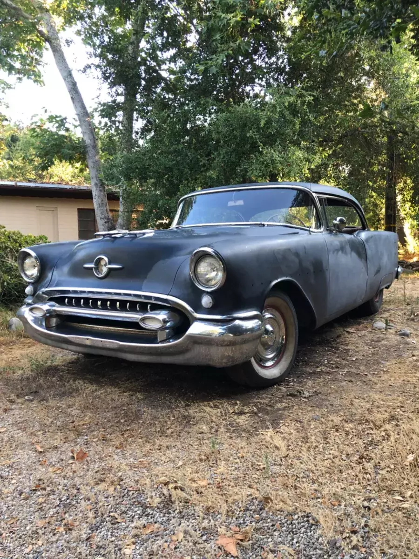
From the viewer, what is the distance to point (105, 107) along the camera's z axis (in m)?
10.2

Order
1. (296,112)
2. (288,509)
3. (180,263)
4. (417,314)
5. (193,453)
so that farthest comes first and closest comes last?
(296,112) → (417,314) → (180,263) → (193,453) → (288,509)

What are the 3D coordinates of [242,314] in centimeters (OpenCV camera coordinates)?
(20, 22, 268)

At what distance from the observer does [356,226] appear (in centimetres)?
511

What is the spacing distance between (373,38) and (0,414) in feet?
18.5

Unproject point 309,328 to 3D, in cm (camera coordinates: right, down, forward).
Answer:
(83, 40, 360)

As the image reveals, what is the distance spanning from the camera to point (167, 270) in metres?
2.81

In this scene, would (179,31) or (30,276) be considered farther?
(179,31)

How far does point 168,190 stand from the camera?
962cm

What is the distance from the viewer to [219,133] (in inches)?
338

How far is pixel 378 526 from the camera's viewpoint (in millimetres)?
1693

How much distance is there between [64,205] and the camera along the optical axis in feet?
44.9

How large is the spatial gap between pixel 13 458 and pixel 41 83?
1410 cm

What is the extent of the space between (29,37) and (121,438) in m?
14.0

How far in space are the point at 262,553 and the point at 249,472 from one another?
505 mm

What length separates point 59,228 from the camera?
13633 mm

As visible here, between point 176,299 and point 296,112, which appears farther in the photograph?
point 296,112

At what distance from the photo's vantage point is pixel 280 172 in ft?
29.4

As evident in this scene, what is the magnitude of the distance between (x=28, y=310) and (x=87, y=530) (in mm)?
1975

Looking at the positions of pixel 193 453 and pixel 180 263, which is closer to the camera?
pixel 193 453

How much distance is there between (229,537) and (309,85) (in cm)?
1056

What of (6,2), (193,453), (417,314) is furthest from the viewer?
(6,2)

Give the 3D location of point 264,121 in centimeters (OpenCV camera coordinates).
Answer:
(105, -301, 835)
